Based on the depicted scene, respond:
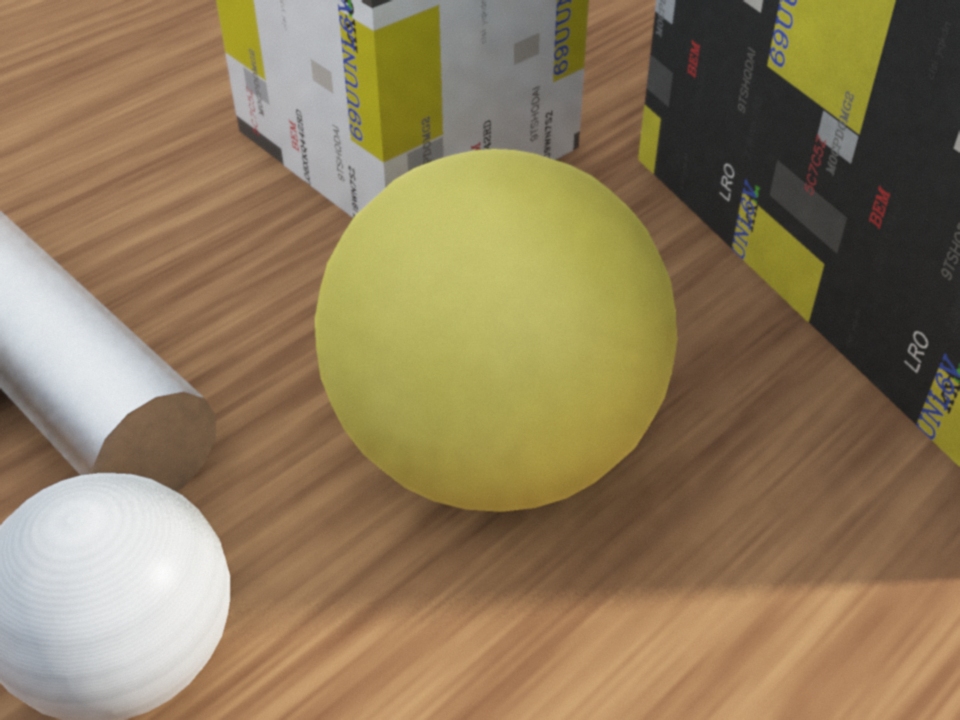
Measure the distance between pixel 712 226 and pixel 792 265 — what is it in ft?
0.102

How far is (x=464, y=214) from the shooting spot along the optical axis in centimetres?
18.2

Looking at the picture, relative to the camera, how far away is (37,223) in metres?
0.289

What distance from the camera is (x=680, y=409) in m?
0.241

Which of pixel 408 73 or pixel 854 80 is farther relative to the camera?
pixel 408 73

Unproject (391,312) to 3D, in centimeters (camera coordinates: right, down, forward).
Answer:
(-1.4, -0.8, 18.1)

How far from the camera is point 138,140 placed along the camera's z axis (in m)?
0.317

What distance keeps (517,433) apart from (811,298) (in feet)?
0.345

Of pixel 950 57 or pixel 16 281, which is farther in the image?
pixel 16 281

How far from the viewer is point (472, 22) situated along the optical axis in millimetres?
259

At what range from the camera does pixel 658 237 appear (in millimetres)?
284

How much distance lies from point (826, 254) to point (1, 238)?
0.589 ft

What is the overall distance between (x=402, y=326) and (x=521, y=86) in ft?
0.402

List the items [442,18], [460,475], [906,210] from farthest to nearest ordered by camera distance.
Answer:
[442,18], [906,210], [460,475]

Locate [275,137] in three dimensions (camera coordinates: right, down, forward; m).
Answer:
(-0.055, -0.060, 0.302)

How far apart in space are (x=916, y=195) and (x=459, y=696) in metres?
0.127

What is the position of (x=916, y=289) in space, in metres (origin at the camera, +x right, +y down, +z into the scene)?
(0.087, -0.014, 0.224)

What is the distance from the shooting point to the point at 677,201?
0.295 m

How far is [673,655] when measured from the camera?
198mm

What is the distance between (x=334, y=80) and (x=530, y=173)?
92 millimetres

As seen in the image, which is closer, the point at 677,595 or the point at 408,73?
the point at 677,595

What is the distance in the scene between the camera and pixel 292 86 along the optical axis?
0.281m

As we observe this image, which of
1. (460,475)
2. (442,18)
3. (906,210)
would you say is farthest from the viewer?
(442,18)
